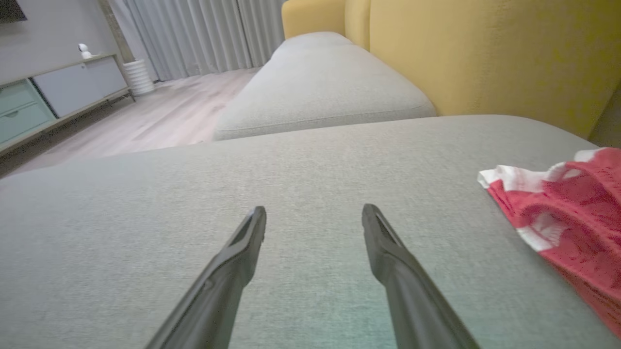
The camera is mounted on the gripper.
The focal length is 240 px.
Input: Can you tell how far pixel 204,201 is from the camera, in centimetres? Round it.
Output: 24 cm
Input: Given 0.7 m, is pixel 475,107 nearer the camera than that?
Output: yes
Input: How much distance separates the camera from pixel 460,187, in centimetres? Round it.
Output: 22 cm
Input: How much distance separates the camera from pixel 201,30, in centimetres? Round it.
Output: 313 cm
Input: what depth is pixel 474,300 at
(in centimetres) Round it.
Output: 14 cm
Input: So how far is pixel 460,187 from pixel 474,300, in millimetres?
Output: 115 mm
